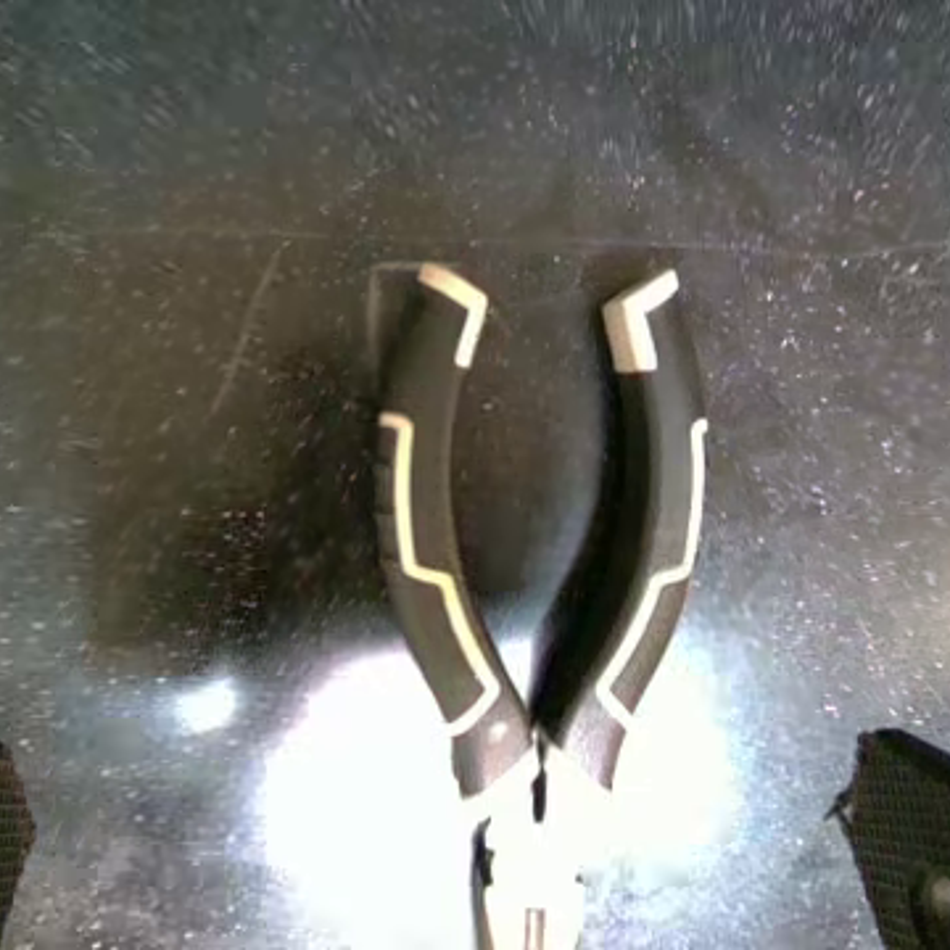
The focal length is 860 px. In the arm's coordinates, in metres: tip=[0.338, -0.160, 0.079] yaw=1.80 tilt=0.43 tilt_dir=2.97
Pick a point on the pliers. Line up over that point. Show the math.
Pliers: at (423, 552)
Spot straight below the gripper: (379, 641)
Offset right in the image ≈ 0.006 m
Offset up in the image ≈ 0.019 m
Image right, in the arm's axes = (cos(yaw), sin(yaw)) = (cos(1.80), sin(1.80)) = (-0.227, 0.974)
Image up, in the arm's axes = (-sin(yaw), cos(yaw)) = (-0.974, -0.227)
Move = offset right × image right + offset up × image up = 0.006 × (-0.227, 0.974) + 0.019 × (-0.974, -0.227) = (-0.020, 0.002) m
Target = tip + move = (0.338, -0.160) + (-0.020, 0.002) = (0.318, -0.158) m
Length of the move = √((-0.020)² + 0.002²) = 0.02010 m
Lined up already (within 0.02 m)? 0.02010 ≥ 0.02, so no
